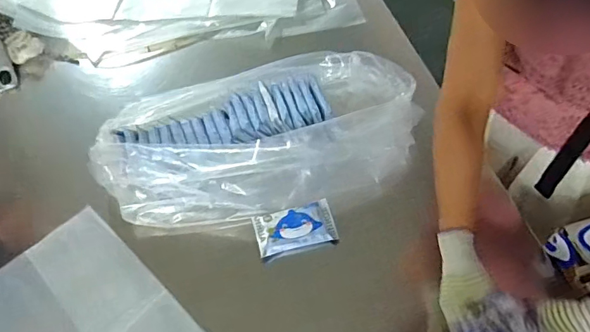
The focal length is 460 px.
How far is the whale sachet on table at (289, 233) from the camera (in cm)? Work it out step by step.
Edge pixels: (256, 240), (334, 220)
Physical span ≈ 14.4 cm
Span in pixels = √((334 − 256)² + (240 − 220)²) = 81 px
Depth = focal length × physical span / span in pixels = 460 × 14.4 / 81 = 81.8 cm
